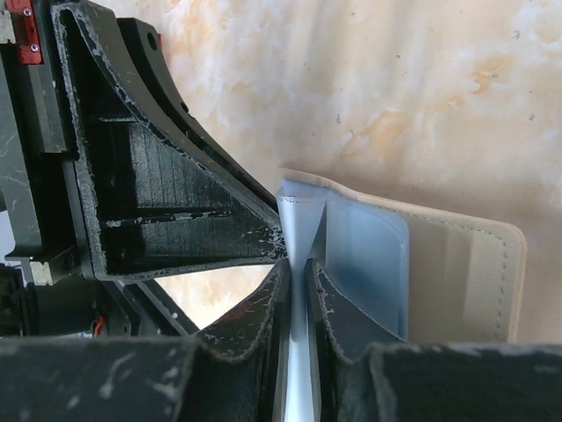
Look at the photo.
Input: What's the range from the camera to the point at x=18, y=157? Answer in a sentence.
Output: Seen from the camera, the point at x=18, y=157 lies at a depth of 13.3 cm.
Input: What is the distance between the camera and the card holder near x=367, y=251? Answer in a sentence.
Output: The distance from the camera to the card holder near x=367, y=251 comes out to 15.5 cm.
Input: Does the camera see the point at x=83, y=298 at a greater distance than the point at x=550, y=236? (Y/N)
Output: Y
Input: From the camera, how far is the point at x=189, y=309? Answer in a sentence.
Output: The point at x=189, y=309 appears at a camera distance of 30.4 cm.
